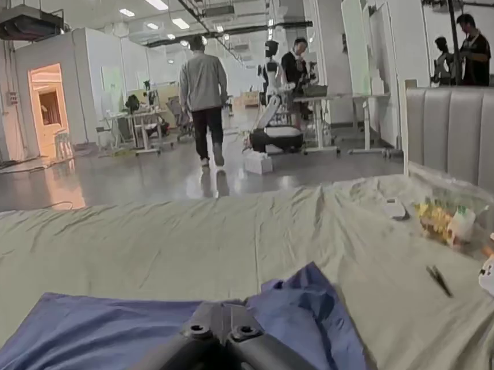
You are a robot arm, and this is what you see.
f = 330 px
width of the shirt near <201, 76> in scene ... 1.9 feet
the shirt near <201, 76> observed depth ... 12.6 feet
